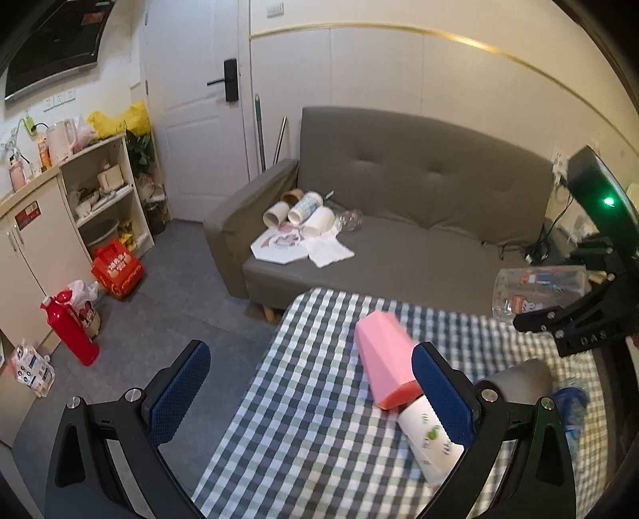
How far away from the viewer does pixel (116, 161) sit (m)? Number only.
Answer: 1.071
Estimate the true distance between pixel (116, 161) and pixel (237, 387). (in m) Number only.
Answer: 1.514
What's the distance to pixel (124, 364) from the camera position (m)? Number only.
Answer: 0.760
Distance of pixel (286, 133) from the lens (m)? Number only.
Answer: 1.061
What's the camera-distance offset of pixel (138, 237) beyond pixel (364, 68) (m)? Number only.
Answer: 0.595
Tell me if pixel (318, 354) is nearer to the camera than 0.66 metres. Return a boolean.
Answer: true
What distance separates pixel (138, 237) from pixel (364, 68) (m)? Number only.
Answer: 1.622
